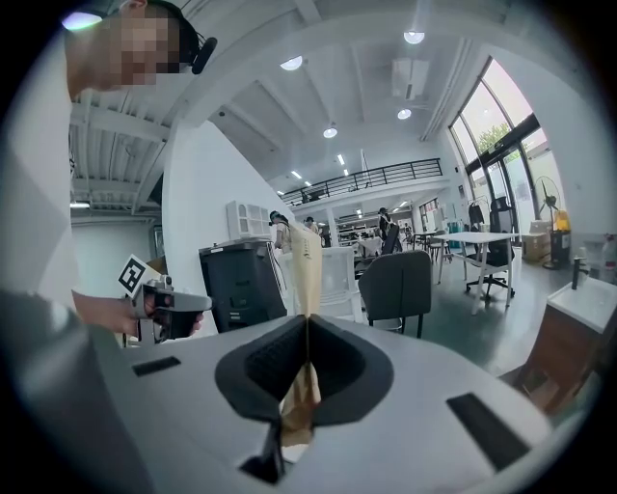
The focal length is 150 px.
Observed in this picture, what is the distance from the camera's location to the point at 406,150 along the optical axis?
4.385 metres

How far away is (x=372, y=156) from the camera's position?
4.979 metres

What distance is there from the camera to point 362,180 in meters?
5.136

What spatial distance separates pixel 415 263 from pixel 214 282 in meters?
1.445

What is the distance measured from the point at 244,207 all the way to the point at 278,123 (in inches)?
152.21

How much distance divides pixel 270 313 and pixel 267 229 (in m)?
2.210

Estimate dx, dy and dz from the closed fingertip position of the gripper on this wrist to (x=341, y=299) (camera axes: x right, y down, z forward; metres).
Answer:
(0.222, 0.296, 0.760)

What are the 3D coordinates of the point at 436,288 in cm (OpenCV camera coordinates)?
(188.7, 65.9, 166.9)

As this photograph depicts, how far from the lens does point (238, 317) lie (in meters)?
1.080

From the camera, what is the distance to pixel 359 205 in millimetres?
5552

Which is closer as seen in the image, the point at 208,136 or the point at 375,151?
the point at 208,136

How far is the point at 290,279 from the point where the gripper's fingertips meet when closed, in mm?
804

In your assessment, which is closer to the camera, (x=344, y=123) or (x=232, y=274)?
(x=232, y=274)

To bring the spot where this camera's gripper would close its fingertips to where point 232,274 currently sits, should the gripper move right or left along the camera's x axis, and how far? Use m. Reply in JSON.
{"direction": "left", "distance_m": 0.594}

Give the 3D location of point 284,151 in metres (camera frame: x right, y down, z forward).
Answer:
(-0.929, -3.778, 5.338)

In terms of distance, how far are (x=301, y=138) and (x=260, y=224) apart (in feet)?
13.731

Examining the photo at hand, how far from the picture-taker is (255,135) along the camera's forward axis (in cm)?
440.0

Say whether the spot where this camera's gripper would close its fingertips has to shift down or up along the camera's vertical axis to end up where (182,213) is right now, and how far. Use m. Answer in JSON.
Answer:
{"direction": "up", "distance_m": 0.303}

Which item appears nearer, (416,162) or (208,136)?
(208,136)

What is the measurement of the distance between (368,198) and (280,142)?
158.28 inches

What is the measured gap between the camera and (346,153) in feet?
17.536

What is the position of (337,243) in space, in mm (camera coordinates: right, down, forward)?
(1161, -19, 5483)

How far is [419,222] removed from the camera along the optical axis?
533.5 cm

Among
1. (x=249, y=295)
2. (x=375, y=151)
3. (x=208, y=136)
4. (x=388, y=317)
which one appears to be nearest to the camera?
(x=388, y=317)

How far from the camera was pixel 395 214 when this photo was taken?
5765 mm

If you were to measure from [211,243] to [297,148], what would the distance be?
5126 millimetres

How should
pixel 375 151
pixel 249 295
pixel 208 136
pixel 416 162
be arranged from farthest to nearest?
pixel 375 151, pixel 416 162, pixel 208 136, pixel 249 295
